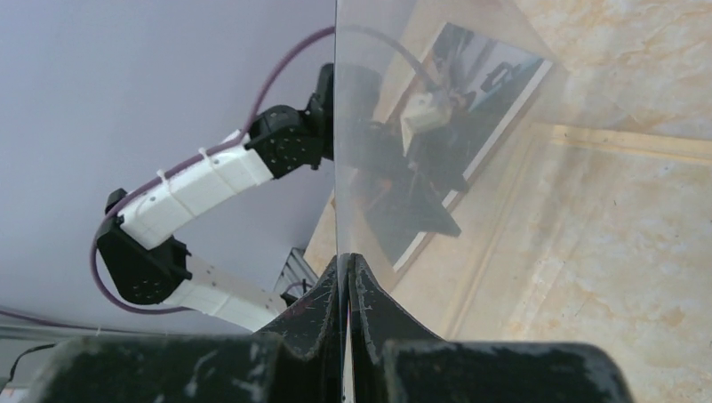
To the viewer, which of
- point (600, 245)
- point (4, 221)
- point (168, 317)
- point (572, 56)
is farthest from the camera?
point (168, 317)

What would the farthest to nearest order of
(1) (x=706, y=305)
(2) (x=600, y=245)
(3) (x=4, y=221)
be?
(3) (x=4, y=221), (2) (x=600, y=245), (1) (x=706, y=305)

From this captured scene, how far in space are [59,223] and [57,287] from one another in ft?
0.459

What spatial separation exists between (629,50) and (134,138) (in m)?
0.811

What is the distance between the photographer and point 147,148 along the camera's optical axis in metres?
0.759

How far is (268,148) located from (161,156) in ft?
1.368

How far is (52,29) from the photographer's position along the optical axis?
0.640 m

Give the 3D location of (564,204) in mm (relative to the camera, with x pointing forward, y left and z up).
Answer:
(461, -254, -3)

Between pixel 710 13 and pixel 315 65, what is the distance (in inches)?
25.90

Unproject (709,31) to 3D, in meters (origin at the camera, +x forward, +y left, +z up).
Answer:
(0.392, -0.366, 0.175)

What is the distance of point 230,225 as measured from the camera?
2.943 feet

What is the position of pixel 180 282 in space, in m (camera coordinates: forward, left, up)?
(0.506, 0.232, -0.107)

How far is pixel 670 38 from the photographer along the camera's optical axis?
1.374 ft

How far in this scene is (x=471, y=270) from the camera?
1.774ft

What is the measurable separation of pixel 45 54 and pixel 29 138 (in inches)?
5.80

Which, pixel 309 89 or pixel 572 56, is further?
pixel 309 89

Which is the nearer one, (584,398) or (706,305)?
(584,398)

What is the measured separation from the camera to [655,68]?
422 millimetres

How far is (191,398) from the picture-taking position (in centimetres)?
3.0

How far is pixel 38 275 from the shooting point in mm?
747

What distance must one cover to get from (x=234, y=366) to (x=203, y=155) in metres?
0.492

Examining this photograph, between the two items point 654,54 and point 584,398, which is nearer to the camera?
point 584,398

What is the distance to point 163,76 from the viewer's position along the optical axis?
73.2cm
